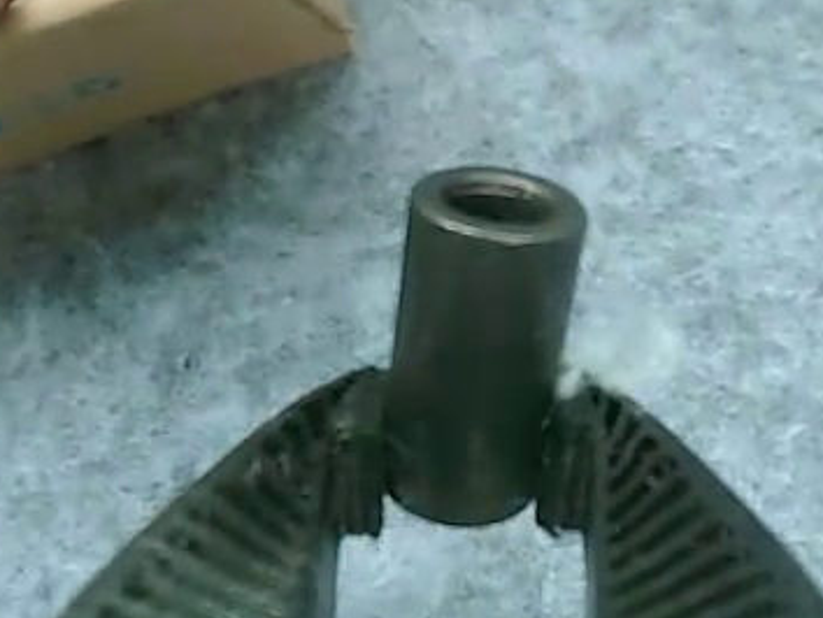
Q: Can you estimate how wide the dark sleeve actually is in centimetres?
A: 1.8 cm.
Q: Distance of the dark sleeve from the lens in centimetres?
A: 10.4 cm.
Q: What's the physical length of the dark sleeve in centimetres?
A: 3.9 cm.
